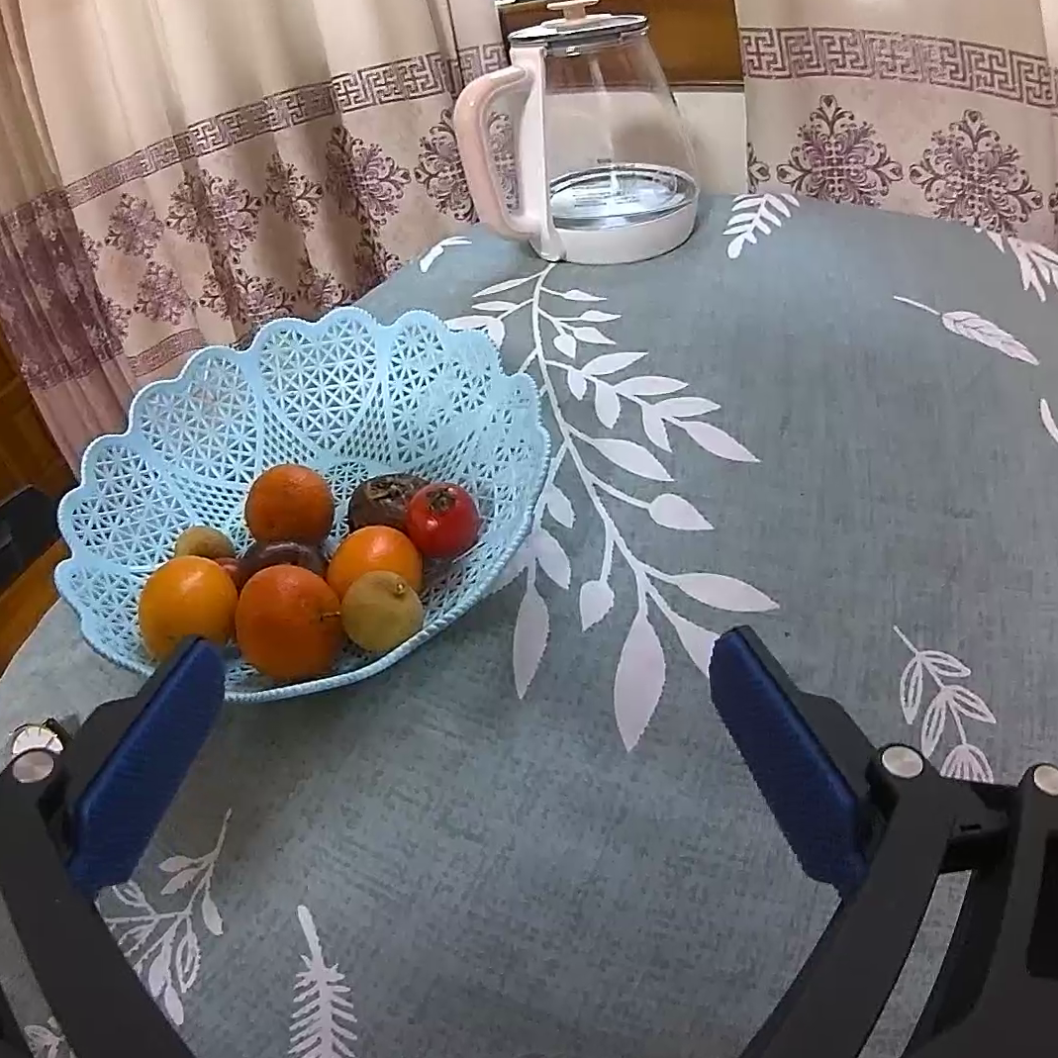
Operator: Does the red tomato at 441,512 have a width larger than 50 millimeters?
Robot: no
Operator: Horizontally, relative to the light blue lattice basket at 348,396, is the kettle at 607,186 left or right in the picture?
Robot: right
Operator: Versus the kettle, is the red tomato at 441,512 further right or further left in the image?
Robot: left
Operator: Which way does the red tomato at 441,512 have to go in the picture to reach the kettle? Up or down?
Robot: up
